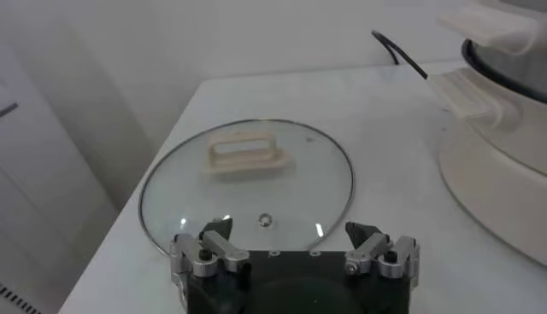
Input: How much distance separates the camera from the lid at (249,183)? No need to be exact.
Output: Roughly 36 centimetres from the viewpoint.
Input: What is the direct line distance between the lid at (249,183) and the spot at pixel (356,109)? No need to be exact.
Output: About 25 centimetres apart.
Input: So how far away from us is the spot at pixel (422,50) in this picture? No need to be exact.
Output: Roughly 62 centimetres from the viewpoint.
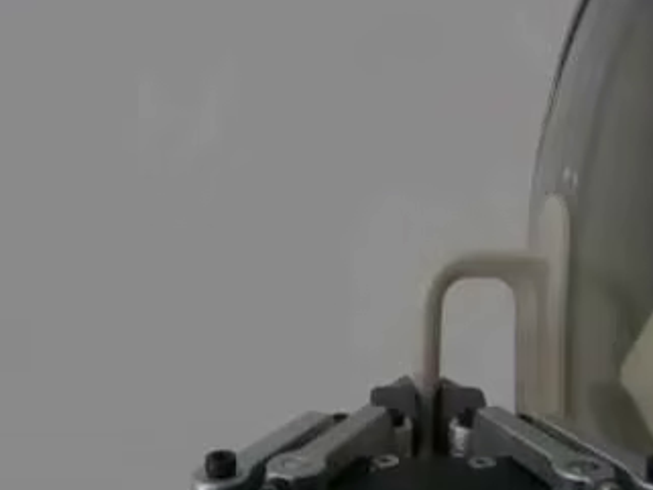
Input: How much distance separates the camera from the spot at pixel (255,123)? No need to be exact.
Output: Roughly 60 centimetres from the viewpoint.
Input: What is the direct line distance between the spot at pixel (114,236) and the spot at pixel (21,114)? No need to be exact.
Output: About 14 centimetres apart.
Input: So how far away from us is the spot at pixel (66,480) in this picture? No need to be exact.
Output: Roughly 59 centimetres from the viewpoint.
